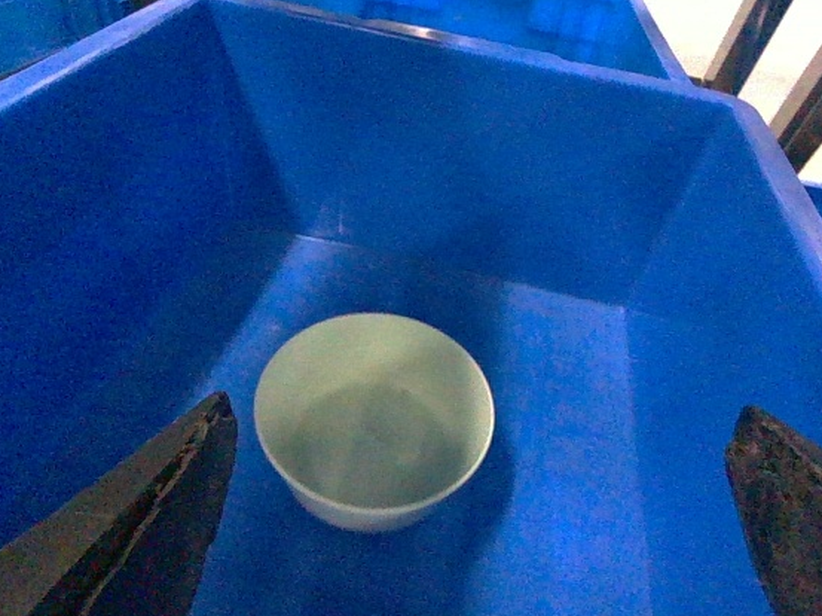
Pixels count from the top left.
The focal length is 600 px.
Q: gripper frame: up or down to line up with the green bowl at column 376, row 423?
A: To aim directly at the green bowl at column 376, row 423, the end effector must shift, in its own frame, down.
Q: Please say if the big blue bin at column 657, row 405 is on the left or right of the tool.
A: Hmm, right.
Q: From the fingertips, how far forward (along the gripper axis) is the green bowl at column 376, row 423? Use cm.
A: The green bowl at column 376, row 423 is 18.1 cm ahead.
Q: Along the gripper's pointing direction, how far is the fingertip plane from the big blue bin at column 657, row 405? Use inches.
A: About 7.7 in along the axis.
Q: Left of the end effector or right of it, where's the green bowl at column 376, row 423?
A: Left, that's it.
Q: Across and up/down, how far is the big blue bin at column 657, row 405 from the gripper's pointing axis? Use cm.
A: The gripper should go 12.2 cm right and 17.2 cm down.
